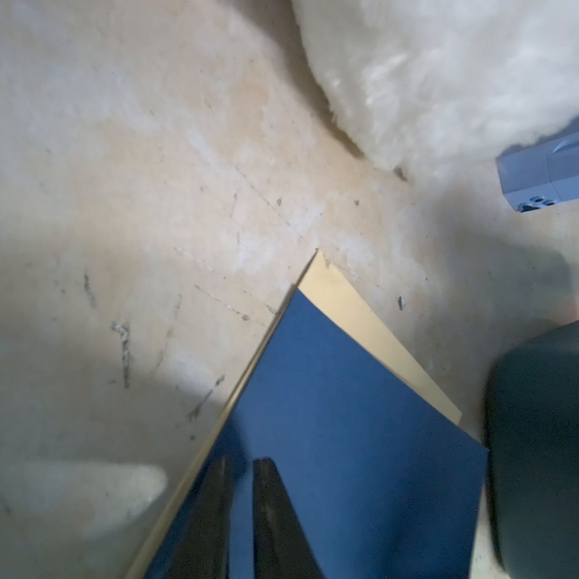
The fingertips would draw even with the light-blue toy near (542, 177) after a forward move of 16.5 cm.
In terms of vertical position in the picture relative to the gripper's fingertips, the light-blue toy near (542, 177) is further up.
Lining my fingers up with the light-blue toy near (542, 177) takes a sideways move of 20.1 cm right.
